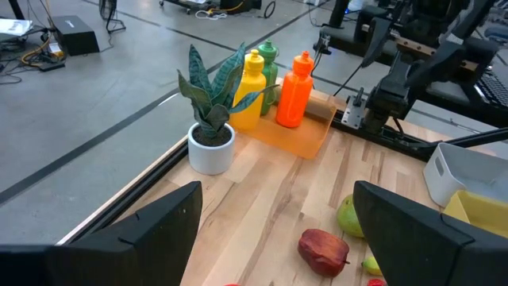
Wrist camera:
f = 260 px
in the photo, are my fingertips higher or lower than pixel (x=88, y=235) In the photo, the fingertips appear higher than pixel (x=88, y=235).
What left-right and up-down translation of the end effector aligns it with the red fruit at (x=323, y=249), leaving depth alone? The in-plane displacement between the gripper axis and the red fruit at (x=323, y=249) amounts to 0.091 m right and 0.225 m down.
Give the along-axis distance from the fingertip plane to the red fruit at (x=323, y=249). The fingertips would draw even with the red fruit at (x=323, y=249) after a forward move of 0.214 m.
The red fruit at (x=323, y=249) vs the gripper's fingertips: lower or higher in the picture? In the picture, the red fruit at (x=323, y=249) appears lower than the gripper's fingertips.
